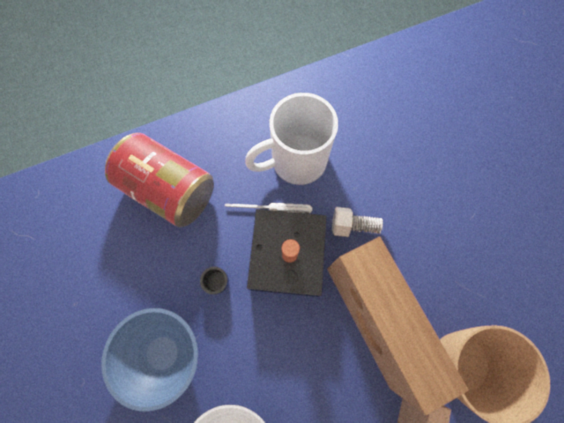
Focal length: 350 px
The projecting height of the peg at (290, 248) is 4.5 centimetres.
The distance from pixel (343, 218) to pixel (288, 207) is 7.1 centimetres.
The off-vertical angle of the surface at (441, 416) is 90°.
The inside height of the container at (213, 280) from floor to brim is 2.4 centimetres.
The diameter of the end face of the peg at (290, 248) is 1.7 centimetres.
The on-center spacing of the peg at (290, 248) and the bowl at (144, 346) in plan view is 18.5 centimetres.
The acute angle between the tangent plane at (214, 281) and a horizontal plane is 0°.
